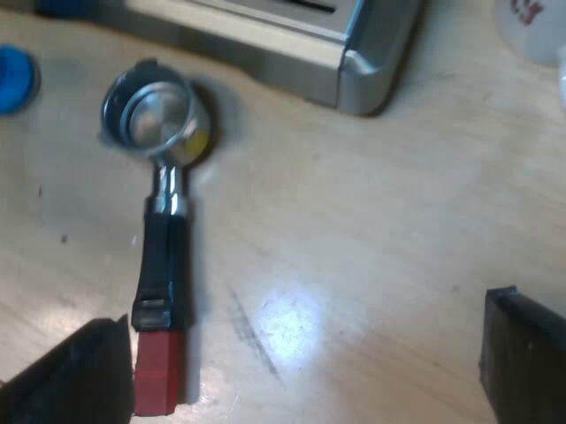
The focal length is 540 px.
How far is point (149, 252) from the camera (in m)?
0.321
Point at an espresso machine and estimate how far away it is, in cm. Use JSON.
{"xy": [301, 40], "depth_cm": 29.5}
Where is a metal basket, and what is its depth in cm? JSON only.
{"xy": [157, 120], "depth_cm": 34.3}
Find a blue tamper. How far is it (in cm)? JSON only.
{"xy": [13, 78], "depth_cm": 36.7}
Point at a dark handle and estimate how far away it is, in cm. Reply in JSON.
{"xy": [164, 257], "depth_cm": 32.0}
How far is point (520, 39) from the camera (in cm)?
31.6
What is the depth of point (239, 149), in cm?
34.9
